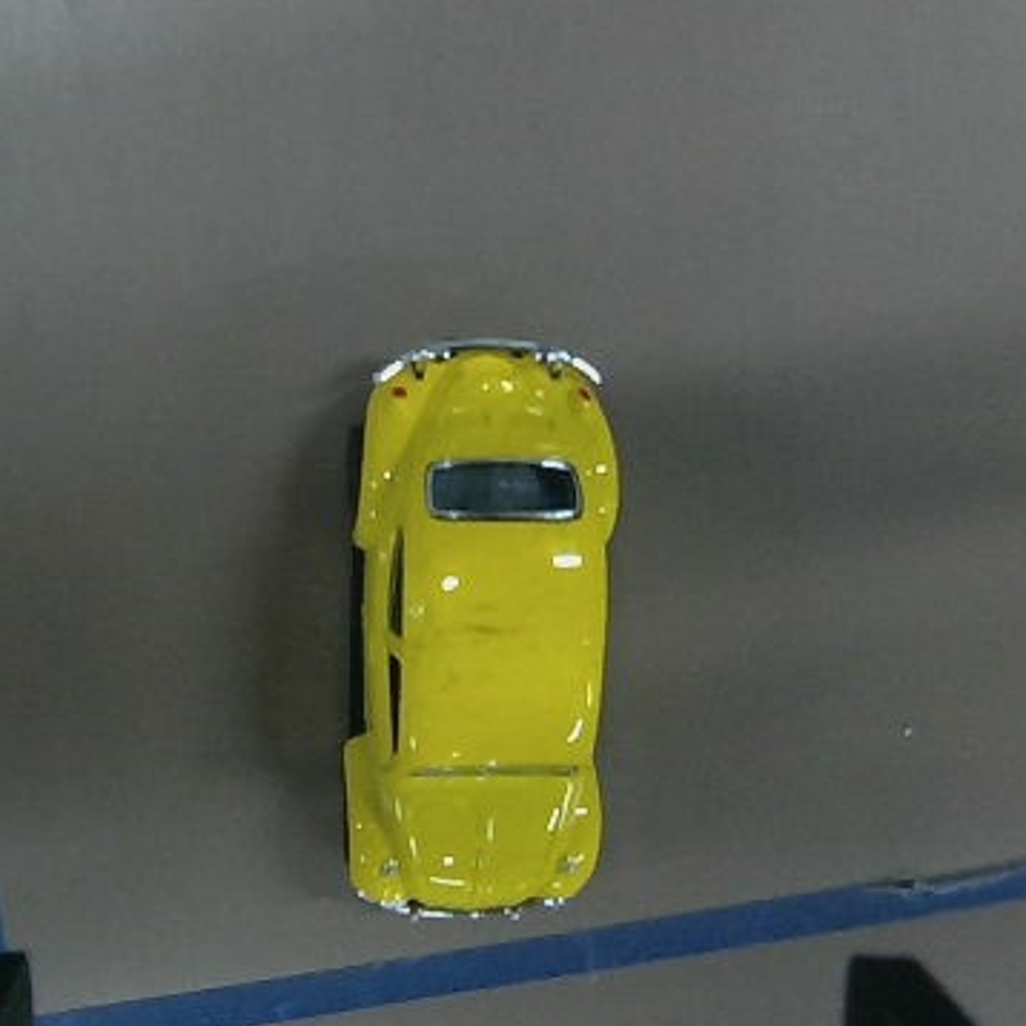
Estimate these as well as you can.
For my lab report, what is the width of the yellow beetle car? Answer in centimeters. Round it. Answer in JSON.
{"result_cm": 4}
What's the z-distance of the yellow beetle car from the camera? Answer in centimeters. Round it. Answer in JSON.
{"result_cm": 20}
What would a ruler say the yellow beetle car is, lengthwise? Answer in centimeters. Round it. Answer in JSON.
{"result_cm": 9}
